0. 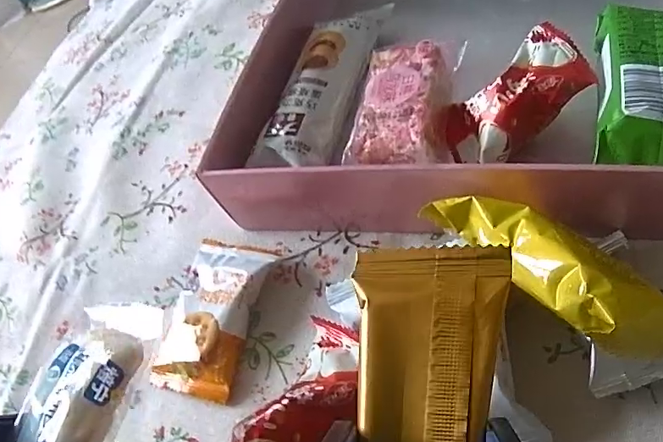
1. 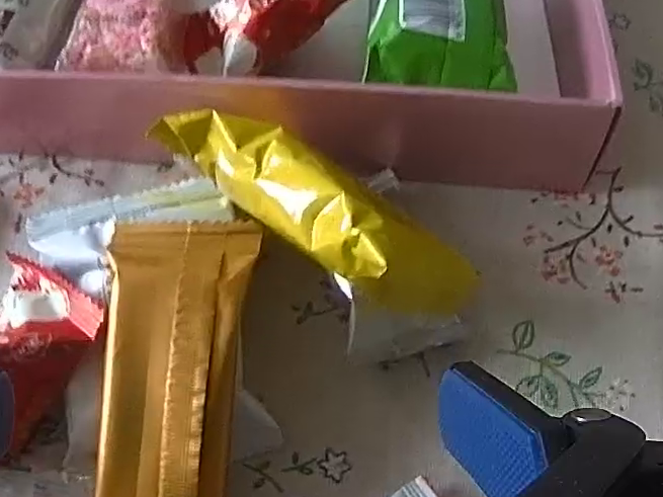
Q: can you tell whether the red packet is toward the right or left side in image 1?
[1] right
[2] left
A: 2
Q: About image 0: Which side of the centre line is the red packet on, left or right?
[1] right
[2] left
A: 1
